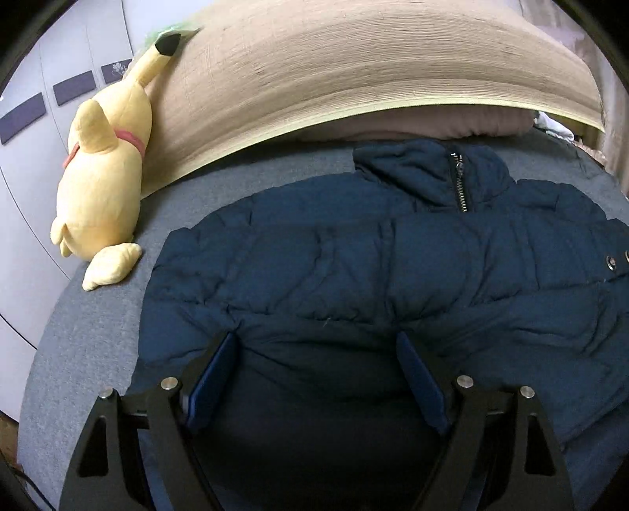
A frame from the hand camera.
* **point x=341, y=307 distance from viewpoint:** 12.9 cm
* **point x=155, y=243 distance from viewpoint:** 23.4 cm
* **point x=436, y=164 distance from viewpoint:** 17.3 cm
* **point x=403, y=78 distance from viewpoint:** 21.7 cm
